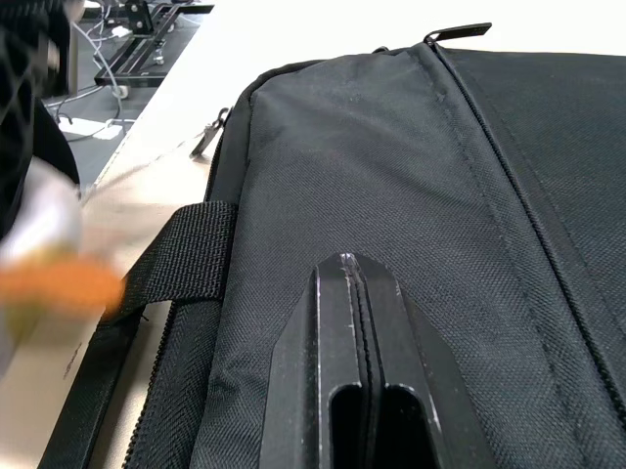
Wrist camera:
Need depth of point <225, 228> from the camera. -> 4.9 in
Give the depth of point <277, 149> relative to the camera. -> 5.7 in
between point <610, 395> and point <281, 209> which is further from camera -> point <281, 209>
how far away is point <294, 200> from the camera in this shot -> 4.9 in
